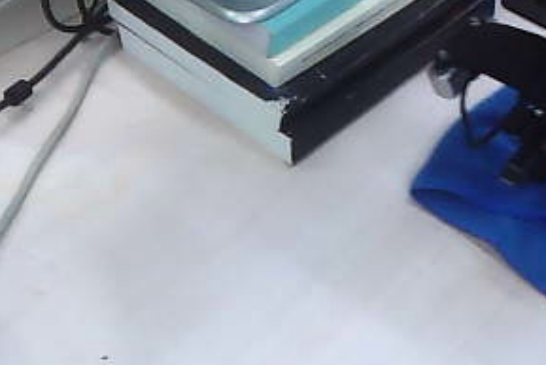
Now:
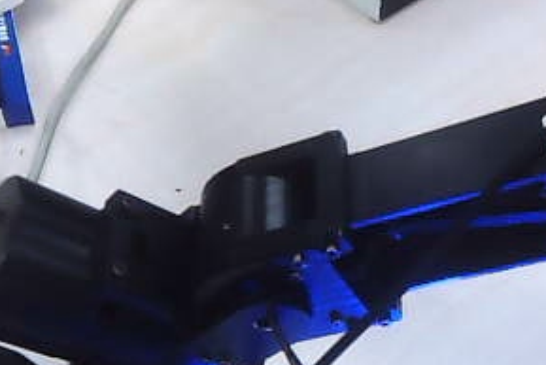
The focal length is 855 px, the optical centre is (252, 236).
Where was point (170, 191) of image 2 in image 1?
[96, 359]
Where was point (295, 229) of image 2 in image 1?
moved
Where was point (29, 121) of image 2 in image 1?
out of view
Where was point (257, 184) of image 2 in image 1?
moved
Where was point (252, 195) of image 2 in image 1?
moved
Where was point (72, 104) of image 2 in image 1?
out of view
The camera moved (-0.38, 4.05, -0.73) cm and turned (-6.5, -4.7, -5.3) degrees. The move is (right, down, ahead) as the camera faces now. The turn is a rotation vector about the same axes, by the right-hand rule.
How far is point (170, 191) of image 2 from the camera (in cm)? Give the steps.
Same point in image 1: (96, 359)
Lens distortion: small
Corrected for the turn = (96, 359) rotated by (6.5, 4.7, 5.3) degrees = (163, 249)
Shift in y = 249 - 191 = 58 px
Pixels from centre = 249 - 236 = 13 px
Depth = (focal length × move down - pixels from centre × move ahead) / shift = (855 × 4.05 - 13 × (-0.73)) / 58 = (3462.75 - (-9.49)) / 58 = 3472.24 / 58 = 59.9 cm
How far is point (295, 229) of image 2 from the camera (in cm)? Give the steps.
Same point in image 1: it moved, so can't triangulate
Depth by eye ≈ 29.3 cm
